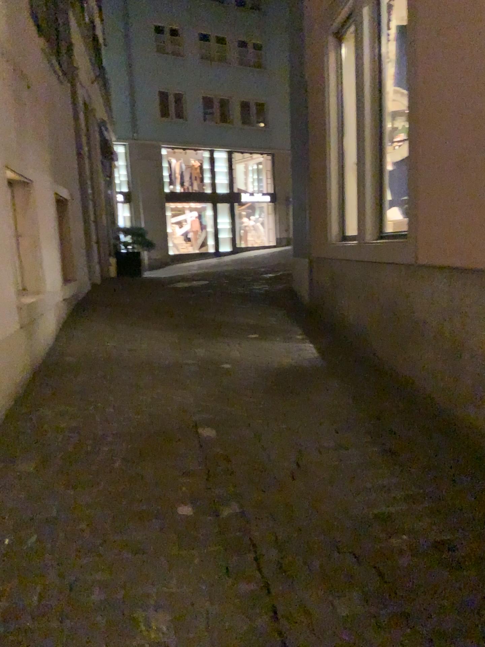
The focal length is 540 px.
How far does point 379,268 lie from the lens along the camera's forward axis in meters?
4.06

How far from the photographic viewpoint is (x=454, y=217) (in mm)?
2908

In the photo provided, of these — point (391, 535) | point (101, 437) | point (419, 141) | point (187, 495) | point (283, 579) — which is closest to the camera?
point (283, 579)

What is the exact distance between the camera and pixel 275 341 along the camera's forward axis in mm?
4906

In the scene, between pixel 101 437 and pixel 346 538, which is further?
pixel 101 437

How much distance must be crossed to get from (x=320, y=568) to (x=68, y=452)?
1.56 metres

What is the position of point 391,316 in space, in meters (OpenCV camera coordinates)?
(1.07, 0.00, 3.82)

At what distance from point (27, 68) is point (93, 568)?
409 centimetres

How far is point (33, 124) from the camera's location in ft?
15.2

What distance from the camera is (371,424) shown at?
3.12 metres

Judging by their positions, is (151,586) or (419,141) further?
(419,141)

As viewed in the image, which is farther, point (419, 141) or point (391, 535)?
point (419, 141)

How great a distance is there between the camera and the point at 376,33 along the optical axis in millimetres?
4414

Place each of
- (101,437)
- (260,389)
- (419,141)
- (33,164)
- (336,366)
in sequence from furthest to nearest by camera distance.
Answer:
(33,164), (336,366), (260,389), (419,141), (101,437)

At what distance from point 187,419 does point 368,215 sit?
2.32m

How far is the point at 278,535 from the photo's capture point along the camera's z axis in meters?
2.19

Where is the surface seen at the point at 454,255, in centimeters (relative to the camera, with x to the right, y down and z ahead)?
(117, -33, 294)

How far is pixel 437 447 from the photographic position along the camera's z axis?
110 inches

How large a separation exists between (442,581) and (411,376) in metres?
1.77

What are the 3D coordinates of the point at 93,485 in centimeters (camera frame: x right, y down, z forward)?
(-71, 82, 260)

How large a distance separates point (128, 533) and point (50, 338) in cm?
304

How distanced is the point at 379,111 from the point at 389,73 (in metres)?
0.28

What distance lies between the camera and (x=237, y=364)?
434 centimetres
